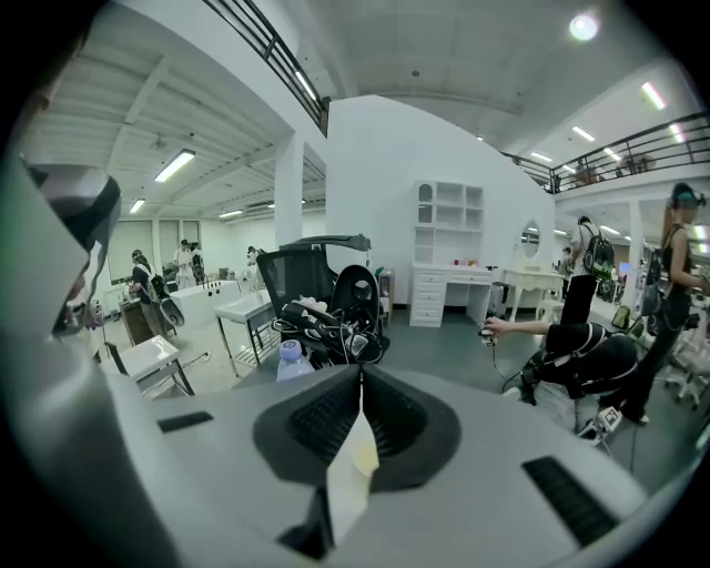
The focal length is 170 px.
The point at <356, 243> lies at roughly 125.6 centimeters from the camera.
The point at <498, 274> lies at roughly 213.1 centimeters from the camera.
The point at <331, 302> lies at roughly 102.8 centimeters from the camera.
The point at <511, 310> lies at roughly 202.7 centimeters from the camera.
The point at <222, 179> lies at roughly 250.6 centimeters from the camera.
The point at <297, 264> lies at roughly 97.2 centimeters from the camera.
